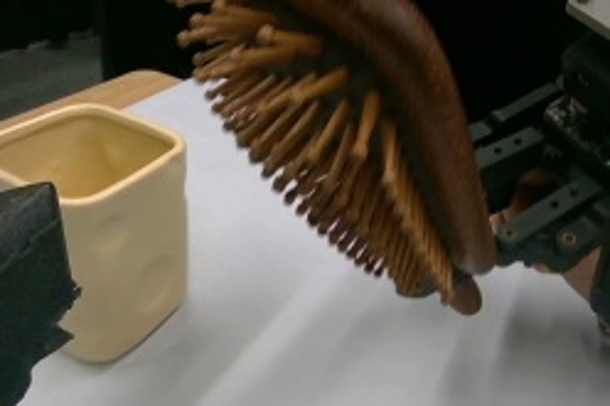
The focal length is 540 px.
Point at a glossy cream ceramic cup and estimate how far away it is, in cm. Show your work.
Pixel: (109, 156)
Opposite edges: (49, 114), (164, 317)
Size in the image = √((164 - 49)² + (317 - 114)²) = 233 px
Physical size ≈ 12.7 cm
Distance = focal length · physical size / size in the image = 540 · 12.7 / 233 = 29.4 cm
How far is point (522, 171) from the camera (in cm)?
24.1
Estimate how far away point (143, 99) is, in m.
0.560
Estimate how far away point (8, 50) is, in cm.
211.9
